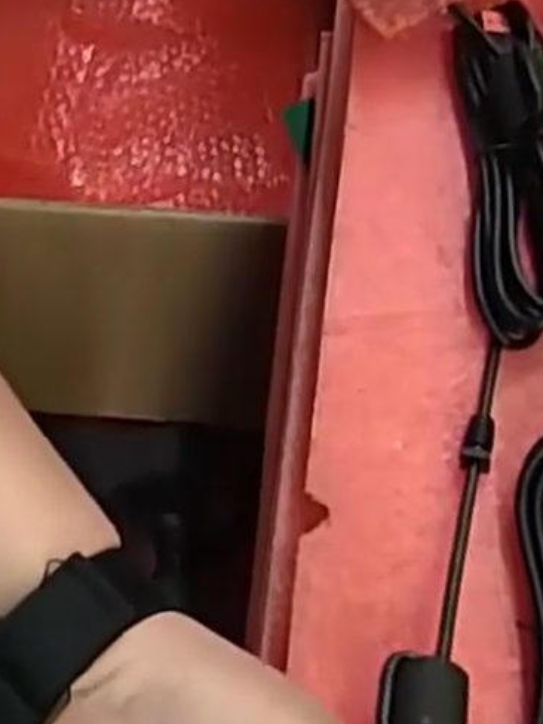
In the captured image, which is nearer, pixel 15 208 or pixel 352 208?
pixel 352 208

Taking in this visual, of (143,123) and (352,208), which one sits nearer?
(352,208)

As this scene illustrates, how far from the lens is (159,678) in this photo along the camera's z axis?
10.71 inches

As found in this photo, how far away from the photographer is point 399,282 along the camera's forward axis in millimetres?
414

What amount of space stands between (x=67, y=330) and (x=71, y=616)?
1.535 ft

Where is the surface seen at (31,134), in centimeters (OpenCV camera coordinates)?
(-18.0, -17.1, 80.5)

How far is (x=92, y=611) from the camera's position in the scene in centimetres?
27.5

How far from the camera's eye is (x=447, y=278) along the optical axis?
414 mm

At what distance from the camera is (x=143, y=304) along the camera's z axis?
0.711 metres

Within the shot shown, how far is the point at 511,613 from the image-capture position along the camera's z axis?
0.368m

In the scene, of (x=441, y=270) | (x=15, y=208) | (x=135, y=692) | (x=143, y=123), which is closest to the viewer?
(x=135, y=692)

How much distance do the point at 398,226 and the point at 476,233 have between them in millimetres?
30

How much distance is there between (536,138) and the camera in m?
0.415

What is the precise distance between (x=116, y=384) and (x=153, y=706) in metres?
0.483

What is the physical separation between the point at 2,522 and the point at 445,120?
0.254m

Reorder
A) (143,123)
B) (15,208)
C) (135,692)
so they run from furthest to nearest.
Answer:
(143,123) → (15,208) → (135,692)

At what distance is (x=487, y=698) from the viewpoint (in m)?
0.365

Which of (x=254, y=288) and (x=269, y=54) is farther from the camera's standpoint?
(x=269, y=54)

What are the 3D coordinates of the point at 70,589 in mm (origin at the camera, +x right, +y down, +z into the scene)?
(-50, 55, 276)

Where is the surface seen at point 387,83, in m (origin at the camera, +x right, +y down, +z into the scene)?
(0.048, -0.116, 0.451)

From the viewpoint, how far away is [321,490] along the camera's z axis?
387mm

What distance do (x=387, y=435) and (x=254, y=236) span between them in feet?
1.029

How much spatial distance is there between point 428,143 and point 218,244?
267 millimetres
